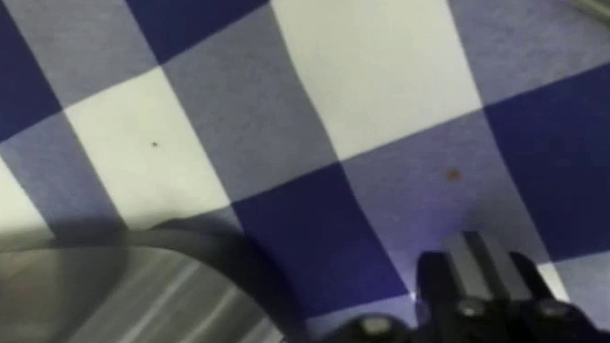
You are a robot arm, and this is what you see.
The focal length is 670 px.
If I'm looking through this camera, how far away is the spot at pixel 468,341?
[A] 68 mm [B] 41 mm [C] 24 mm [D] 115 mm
[D] 115 mm
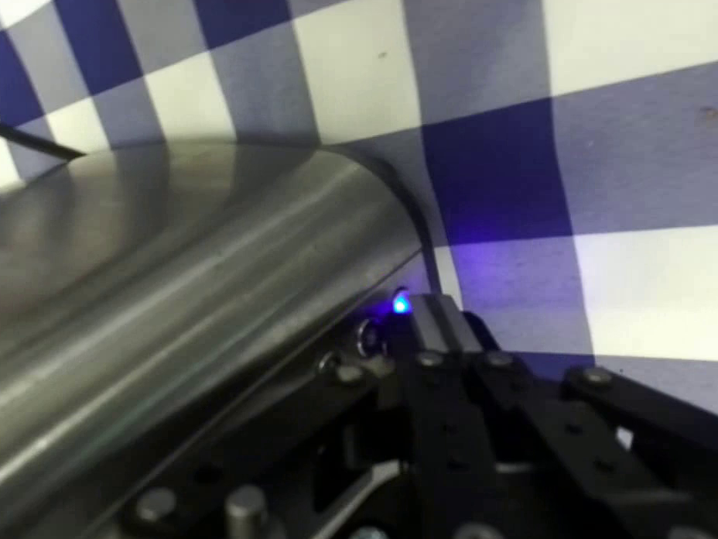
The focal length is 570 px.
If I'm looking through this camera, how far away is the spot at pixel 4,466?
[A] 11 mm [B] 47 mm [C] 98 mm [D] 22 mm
[C] 98 mm
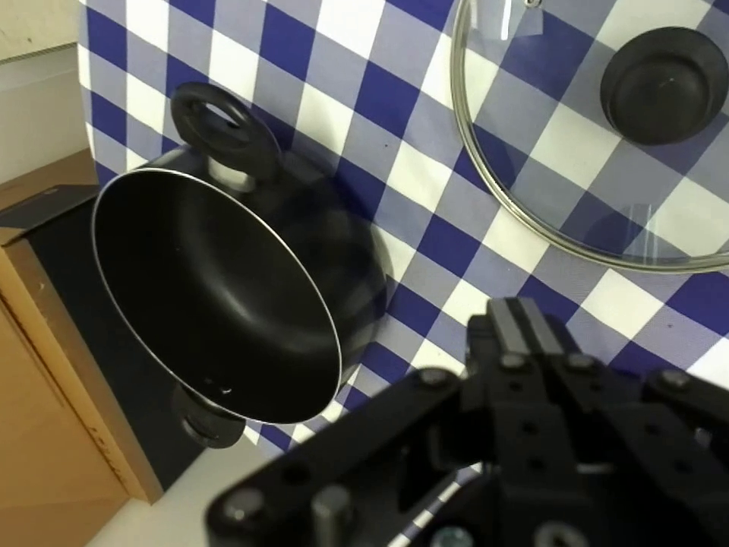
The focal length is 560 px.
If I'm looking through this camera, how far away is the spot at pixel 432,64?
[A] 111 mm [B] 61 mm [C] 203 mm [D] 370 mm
[D] 370 mm
